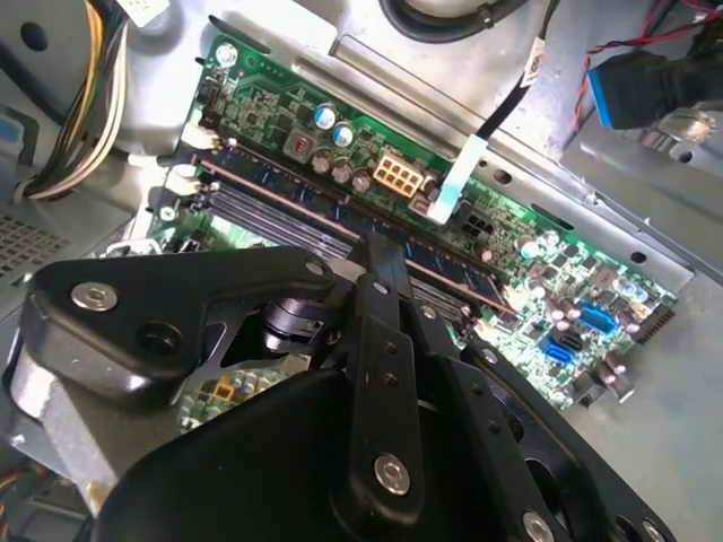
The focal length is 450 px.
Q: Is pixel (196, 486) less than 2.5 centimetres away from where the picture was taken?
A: No
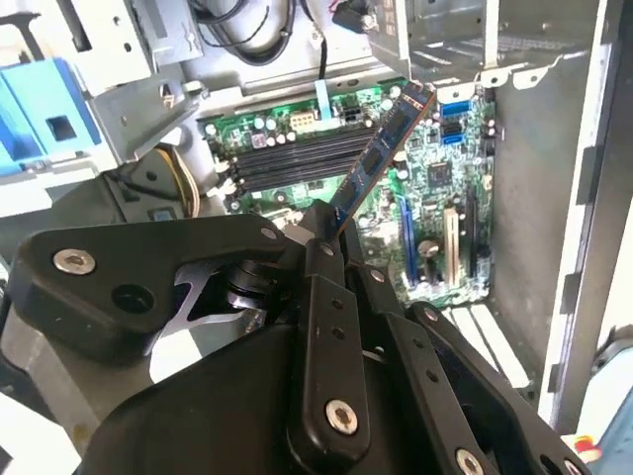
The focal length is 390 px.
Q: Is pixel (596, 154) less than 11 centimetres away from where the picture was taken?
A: No
